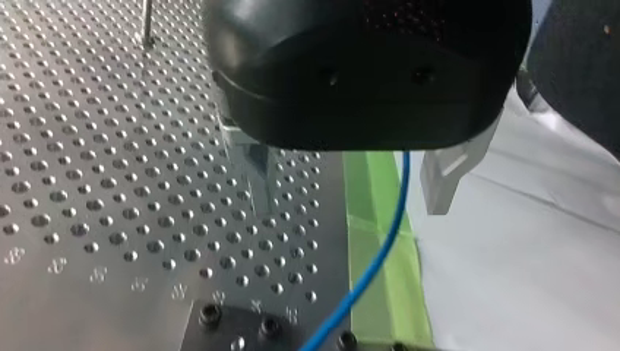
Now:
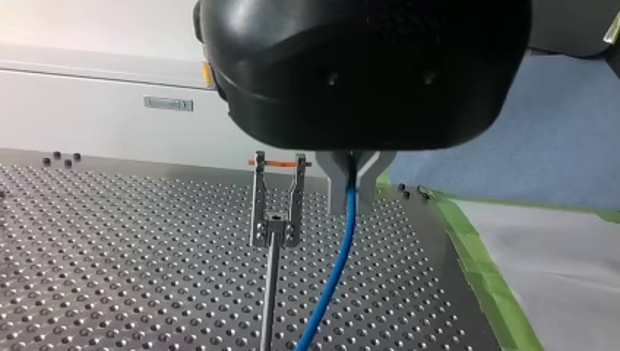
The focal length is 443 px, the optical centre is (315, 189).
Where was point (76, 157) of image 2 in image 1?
out of view
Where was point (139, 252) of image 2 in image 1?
out of view
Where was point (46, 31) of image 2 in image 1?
out of view
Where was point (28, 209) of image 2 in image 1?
out of view
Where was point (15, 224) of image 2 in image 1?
out of view
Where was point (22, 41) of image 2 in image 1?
out of view
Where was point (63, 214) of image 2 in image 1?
out of view
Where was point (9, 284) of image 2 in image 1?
out of view
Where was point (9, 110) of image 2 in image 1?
out of view
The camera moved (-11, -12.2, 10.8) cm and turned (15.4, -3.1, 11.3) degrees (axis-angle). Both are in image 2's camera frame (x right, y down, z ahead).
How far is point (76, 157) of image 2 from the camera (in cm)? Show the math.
In image 1: out of view, so can't triangulate
Depth by eye ~ 67.1 cm
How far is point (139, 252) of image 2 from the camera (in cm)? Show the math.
In image 1: out of view, so can't triangulate
Depth by eye ~ 45.8 cm
